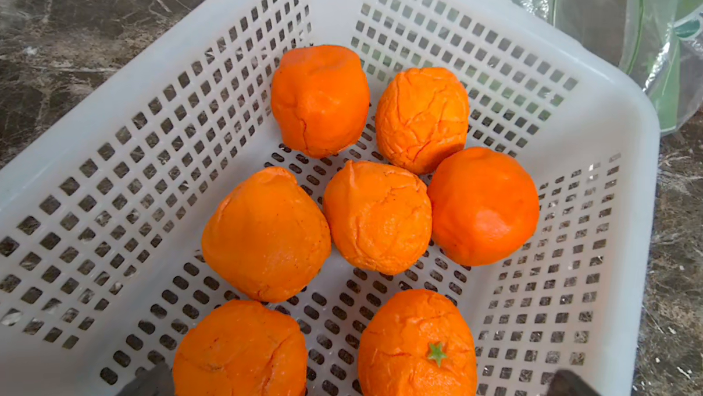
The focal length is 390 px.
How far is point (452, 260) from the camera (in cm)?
26.4
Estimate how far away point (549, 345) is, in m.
0.201
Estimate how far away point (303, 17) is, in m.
0.289
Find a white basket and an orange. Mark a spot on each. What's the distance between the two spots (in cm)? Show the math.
White basket: pixel (52, 292), depth ≈ 18.8 cm
Orange: pixel (416, 342), depth ≈ 20.1 cm
Gap in the image plane ≈ 18.0 cm
Depth gap = 20.1 - 18.8 = 1.3 cm
Straight-line distance = sqrt(gap in the image plane^2 + depth gap^2) = sqrt(18.0^2 + 1.3^2) = 18.0 cm
